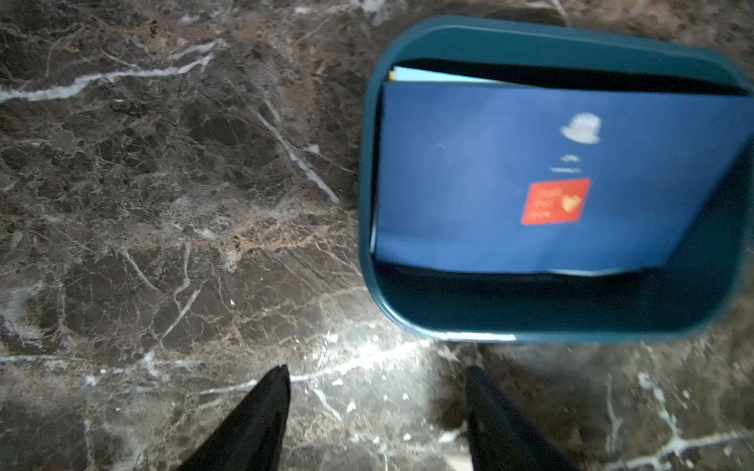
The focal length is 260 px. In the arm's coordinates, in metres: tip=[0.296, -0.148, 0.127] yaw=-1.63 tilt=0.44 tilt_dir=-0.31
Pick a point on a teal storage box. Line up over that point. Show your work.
Teal storage box: at (653, 305)
Spot straight below the gripper: (354, 289)
Offset right in the image: about 0.197 m
Offset up in the image: about -0.002 m
Image right, in the arm's axes = (cos(yaw), sin(yaw)) = (cos(-1.63), sin(-1.63)) = (-0.059, -0.998)
Image up, in the arm's axes = (-sin(yaw), cos(yaw)) = (0.998, -0.059)
Move = offset right * image right + offset up * image up = 0.197 * (-0.059, -0.998) + (-0.002) * (0.998, -0.059) = (-0.014, -0.196) m
Target = tip + move = (0.296, -0.148) + (-0.014, -0.196) = (0.282, -0.344) m
Length of the move = sqrt((-0.014)^2 + (-0.196)^2) = 0.196 m
Lined up before the move (within 0.02 m)? 0.196 >= 0.02, so no
